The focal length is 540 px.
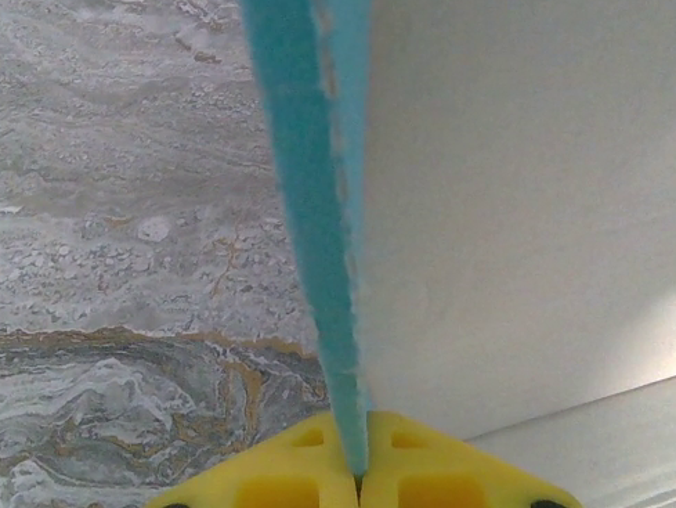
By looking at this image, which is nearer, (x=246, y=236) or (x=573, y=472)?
(x=573, y=472)

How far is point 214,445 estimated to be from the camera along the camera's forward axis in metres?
0.141

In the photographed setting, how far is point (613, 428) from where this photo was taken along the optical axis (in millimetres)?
134

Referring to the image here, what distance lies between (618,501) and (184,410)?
0.110 m

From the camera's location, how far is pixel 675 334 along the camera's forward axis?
5.40 inches

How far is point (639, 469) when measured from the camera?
13.0cm

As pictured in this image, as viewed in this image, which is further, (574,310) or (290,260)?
(290,260)

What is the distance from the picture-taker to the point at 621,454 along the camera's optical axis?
0.432 feet

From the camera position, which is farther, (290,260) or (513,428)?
(290,260)

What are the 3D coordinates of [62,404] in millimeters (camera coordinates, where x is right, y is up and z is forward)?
(-75, -41, 149)

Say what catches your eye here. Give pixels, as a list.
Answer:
- paper box (564, 159)

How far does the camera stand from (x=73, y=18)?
23.8cm

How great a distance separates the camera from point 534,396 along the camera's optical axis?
0.451 feet

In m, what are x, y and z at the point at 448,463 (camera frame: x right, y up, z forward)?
(0.015, -0.028, 0.072)

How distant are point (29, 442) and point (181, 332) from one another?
4.7 centimetres

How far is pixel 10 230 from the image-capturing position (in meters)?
0.181

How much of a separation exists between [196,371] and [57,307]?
50 mm
